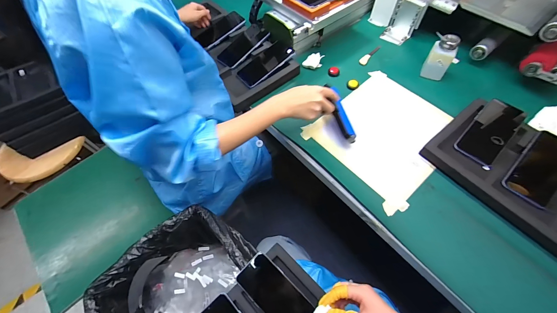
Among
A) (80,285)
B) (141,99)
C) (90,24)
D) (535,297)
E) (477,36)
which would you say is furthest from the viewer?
(477,36)

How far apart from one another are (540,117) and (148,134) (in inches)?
39.75

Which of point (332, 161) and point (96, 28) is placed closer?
point (96, 28)

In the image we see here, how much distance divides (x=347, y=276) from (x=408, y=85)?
83.2 centimetres

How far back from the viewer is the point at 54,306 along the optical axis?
23.78 inches

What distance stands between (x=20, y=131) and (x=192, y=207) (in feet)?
2.414

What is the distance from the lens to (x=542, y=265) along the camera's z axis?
16.43 inches

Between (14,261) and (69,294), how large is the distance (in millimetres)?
883

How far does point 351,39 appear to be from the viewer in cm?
77.4

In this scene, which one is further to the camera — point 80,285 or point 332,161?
point 80,285

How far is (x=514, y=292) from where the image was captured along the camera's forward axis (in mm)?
404

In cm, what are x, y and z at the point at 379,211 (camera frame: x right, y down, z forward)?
(19.7, 10.7, 47.3)

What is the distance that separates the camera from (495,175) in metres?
0.493

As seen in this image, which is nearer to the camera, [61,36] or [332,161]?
[61,36]

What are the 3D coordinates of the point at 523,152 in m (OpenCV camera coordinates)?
(0.527, -0.008, 0.522)

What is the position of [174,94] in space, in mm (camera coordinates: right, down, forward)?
(-154, -92, 360)

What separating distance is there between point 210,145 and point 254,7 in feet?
1.932

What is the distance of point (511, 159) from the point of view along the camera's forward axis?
1.672 ft

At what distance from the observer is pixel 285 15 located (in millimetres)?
672

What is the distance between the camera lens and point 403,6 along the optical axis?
742 mm

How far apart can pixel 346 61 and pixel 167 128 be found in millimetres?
563

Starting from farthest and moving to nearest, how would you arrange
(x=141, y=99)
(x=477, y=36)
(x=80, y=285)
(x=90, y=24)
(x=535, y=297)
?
(x=477, y=36) → (x=80, y=285) → (x=535, y=297) → (x=141, y=99) → (x=90, y=24)

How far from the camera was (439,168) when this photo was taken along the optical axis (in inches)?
20.09
